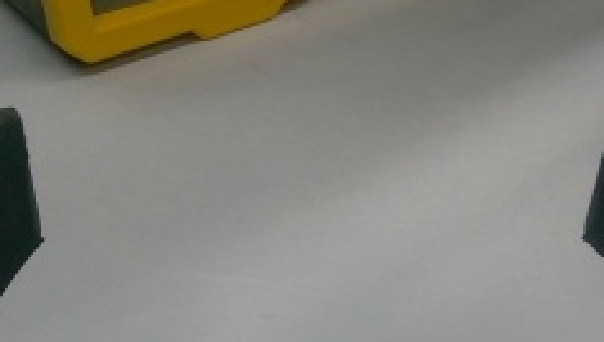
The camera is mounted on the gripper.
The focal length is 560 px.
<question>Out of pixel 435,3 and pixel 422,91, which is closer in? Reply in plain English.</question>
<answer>Looking at pixel 435,3 and pixel 422,91, the camera sits closer to pixel 422,91.</answer>
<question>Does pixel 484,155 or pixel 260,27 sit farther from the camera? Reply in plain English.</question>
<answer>Out of pixel 484,155 and pixel 260,27, the one further from the camera is pixel 260,27.</answer>
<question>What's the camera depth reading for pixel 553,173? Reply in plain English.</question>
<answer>The photo places pixel 553,173 at a depth of 236mm.</answer>
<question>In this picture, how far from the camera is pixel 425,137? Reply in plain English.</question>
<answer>From the viewpoint of this photo, pixel 425,137 is 252mm away.</answer>
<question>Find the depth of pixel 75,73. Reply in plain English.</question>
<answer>The distance between the lens and pixel 75,73 is 283mm.</answer>
